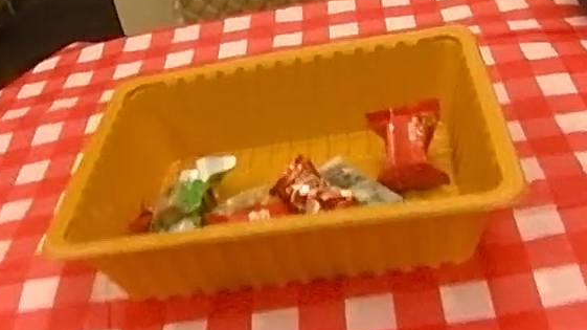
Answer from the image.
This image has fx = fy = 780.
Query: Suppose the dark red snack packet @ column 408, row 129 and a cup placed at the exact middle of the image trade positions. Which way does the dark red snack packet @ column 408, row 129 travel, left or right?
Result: left
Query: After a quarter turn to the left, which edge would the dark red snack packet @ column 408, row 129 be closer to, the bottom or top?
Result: top
